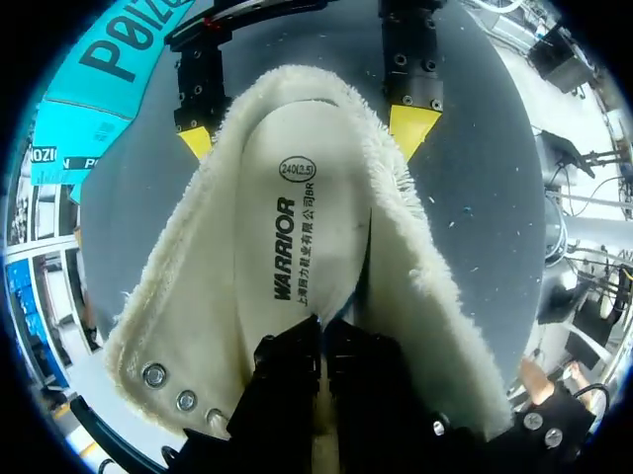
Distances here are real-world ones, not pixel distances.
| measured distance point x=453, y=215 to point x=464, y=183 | 0.9 in |
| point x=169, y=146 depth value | 5.1 in |
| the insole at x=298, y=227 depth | 3.8 in |
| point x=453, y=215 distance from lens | 4.1 in |
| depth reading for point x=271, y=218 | 3.8 in |
